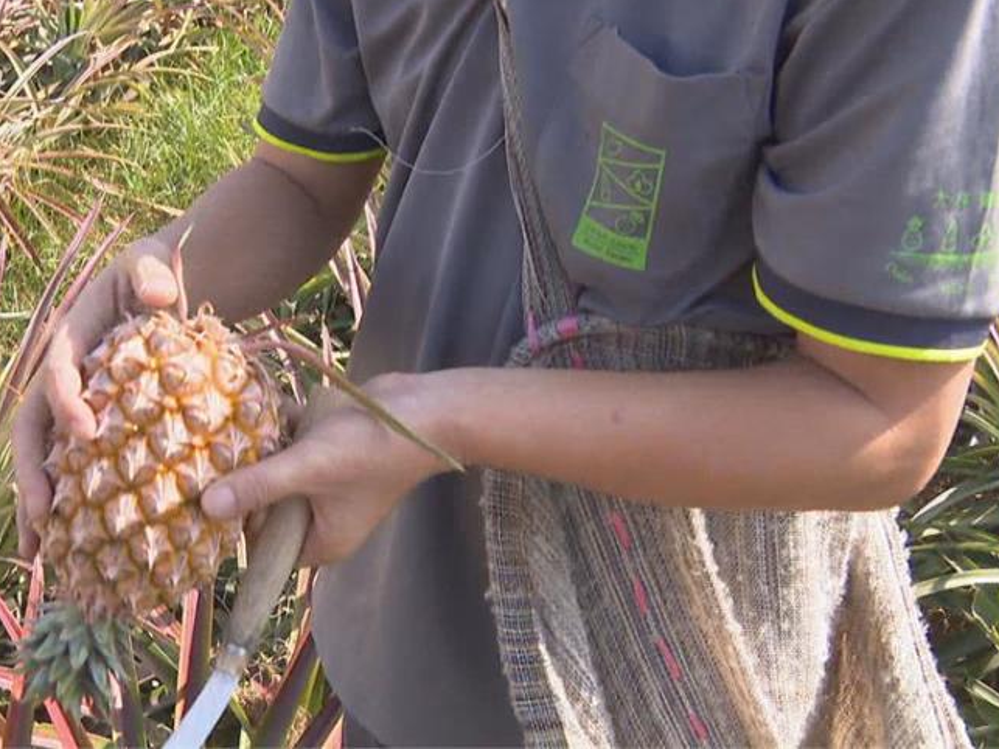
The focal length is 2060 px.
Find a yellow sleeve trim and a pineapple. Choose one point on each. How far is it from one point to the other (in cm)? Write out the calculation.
Yellow sleeve trim: at (859, 344), depth ≈ 99.1 cm
Pineapple: at (143, 490), depth ≈ 109.0 cm
Gap in the image plane ≈ 35.9 cm
Depth gap = 109.0 - 99.1 = 9.9 cm
Straight-line distance = √(gap in the image plane² + depth gap²) = √(35.9² + 9.9²) = 37.2 cm
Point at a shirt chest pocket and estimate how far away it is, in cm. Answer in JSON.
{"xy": [653, 179], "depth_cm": 103.1}
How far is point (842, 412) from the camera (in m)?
1.019
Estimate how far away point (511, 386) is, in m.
1.066
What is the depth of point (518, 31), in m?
1.064
